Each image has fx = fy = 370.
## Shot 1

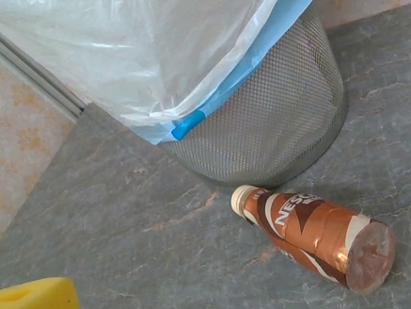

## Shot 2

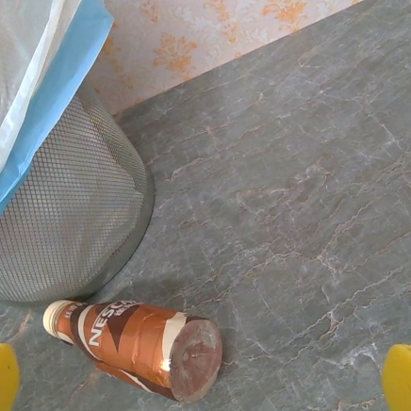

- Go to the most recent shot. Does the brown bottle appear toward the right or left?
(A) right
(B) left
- (B)
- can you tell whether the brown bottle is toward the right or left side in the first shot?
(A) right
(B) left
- (A)
